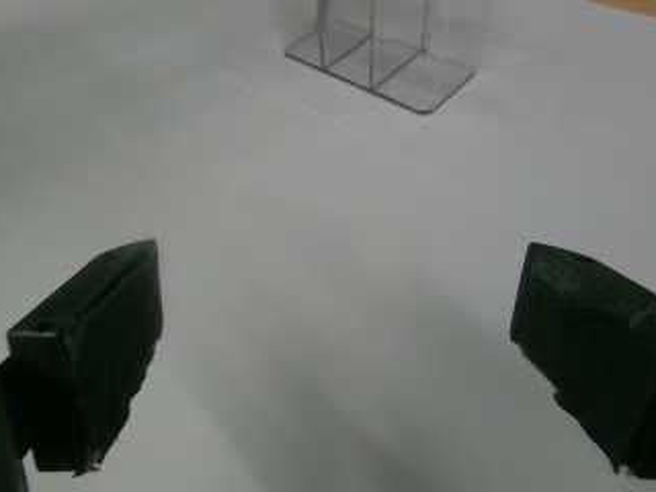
[request] How far is the box at 382,52 from me, looking through this camera?
a) 0.263 m
b) 0.122 m
c) 0.056 m
d) 0.570 m
[reply] a)
[request] What is the distance between the camera and the spot at pixel 497,195?
a) 0.371 m
b) 0.582 m
c) 0.237 m
[reply] c)
[request] Depth to the spot at pixel 357,417, please.
a) 0.059 m
b) 0.176 m
c) 0.304 m
d) 0.102 m
[reply] b)
[request] Where along the depth axis is the spot at pixel 101,388, counting from the camera?
a) 0.067 m
b) 0.111 m
[reply] a)
[request] What's the distance to the spot at pixel 42,134 from the camera position?
a) 0.169 m
b) 0.875 m
c) 0.292 m
d) 0.505 m
[reply] c)
